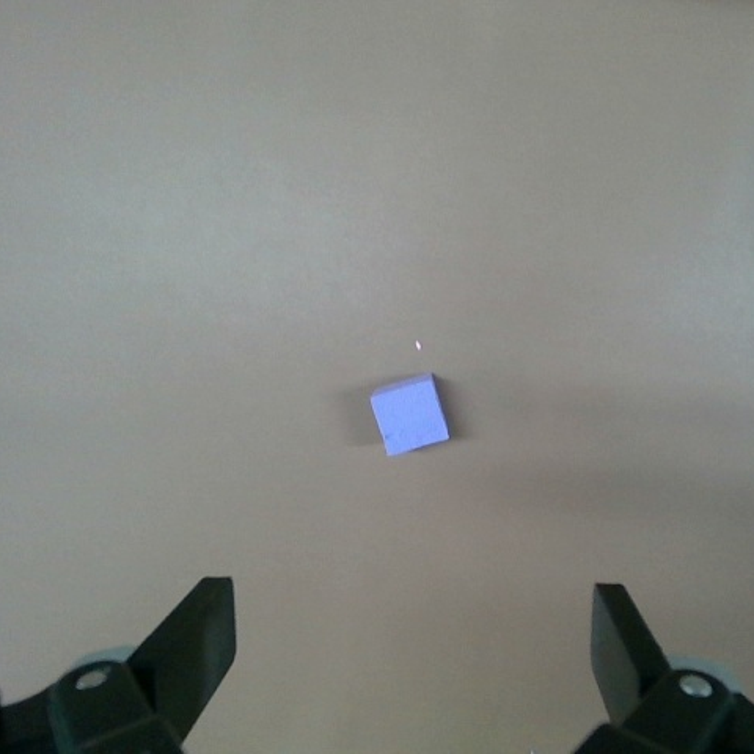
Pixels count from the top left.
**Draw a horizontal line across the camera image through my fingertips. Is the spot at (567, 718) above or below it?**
Below

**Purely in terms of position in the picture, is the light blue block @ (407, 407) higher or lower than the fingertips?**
Higher

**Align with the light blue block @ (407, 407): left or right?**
Left

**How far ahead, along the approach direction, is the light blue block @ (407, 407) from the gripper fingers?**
Approx. 0.417 meters

